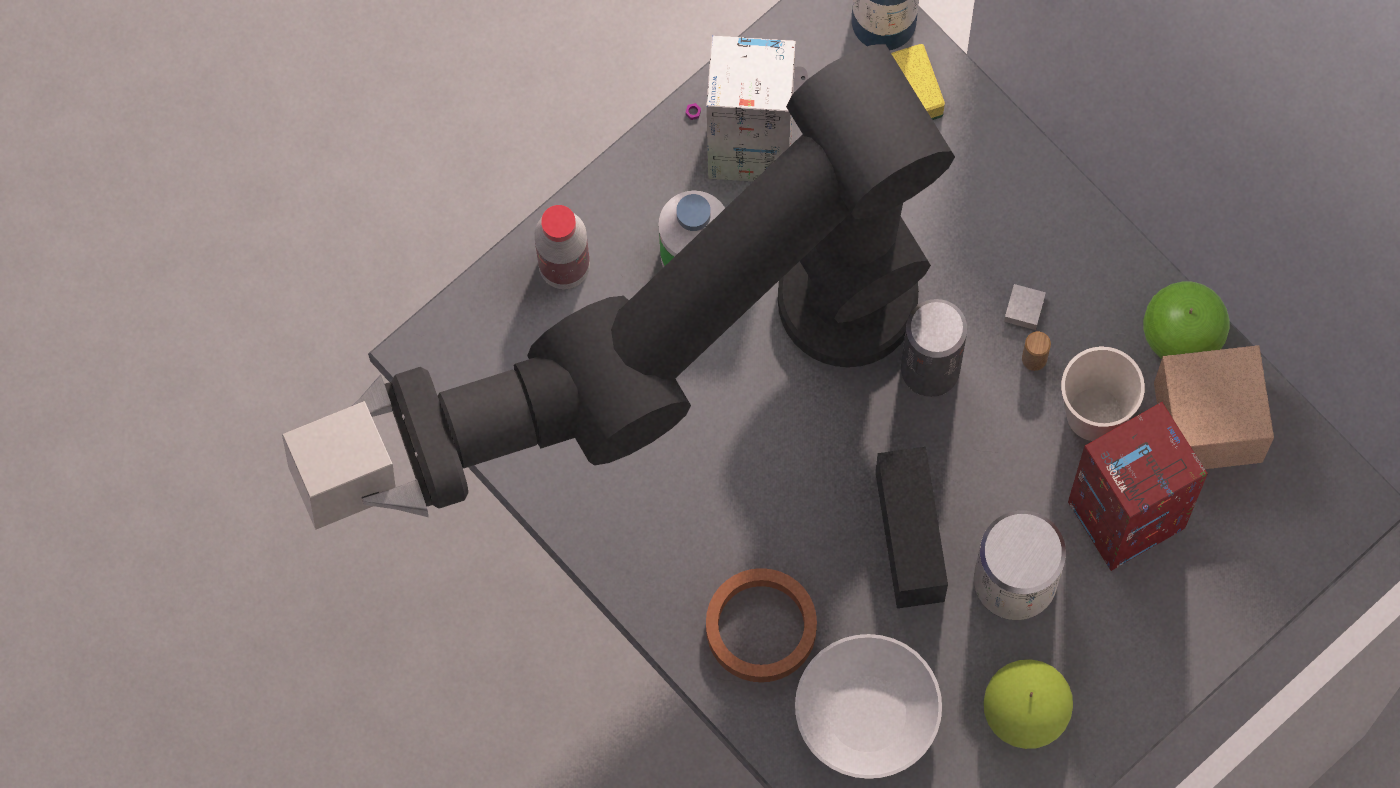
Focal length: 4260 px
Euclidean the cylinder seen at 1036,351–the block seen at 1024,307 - 6 centimeters
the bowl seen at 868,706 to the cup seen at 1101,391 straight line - 36 centimeters
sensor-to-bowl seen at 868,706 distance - 373 centimeters
